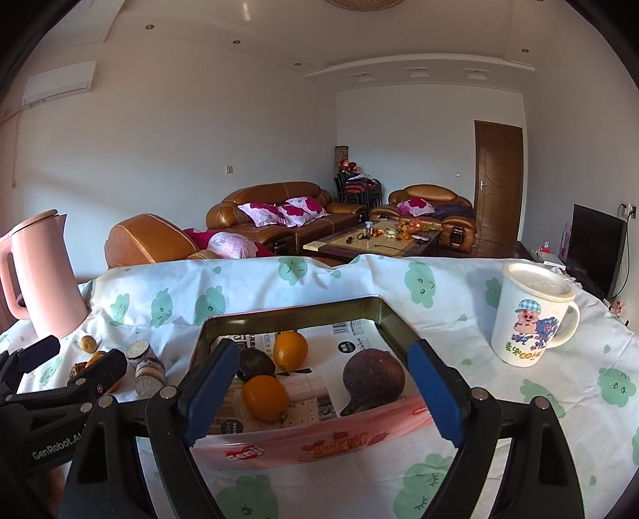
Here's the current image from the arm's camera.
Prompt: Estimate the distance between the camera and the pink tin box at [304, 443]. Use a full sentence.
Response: The camera sees the pink tin box at [304, 443] at a depth of 126 millimeters.

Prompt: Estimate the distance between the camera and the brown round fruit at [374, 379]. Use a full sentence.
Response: The camera sees the brown round fruit at [374, 379] at a depth of 162 millimeters.

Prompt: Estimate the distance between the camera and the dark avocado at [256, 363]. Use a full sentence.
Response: The camera sees the dark avocado at [256, 363] at a depth of 207 millimeters.

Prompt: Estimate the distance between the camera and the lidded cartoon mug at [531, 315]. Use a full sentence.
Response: The camera sees the lidded cartoon mug at [531, 315] at a depth of 171 millimeters.

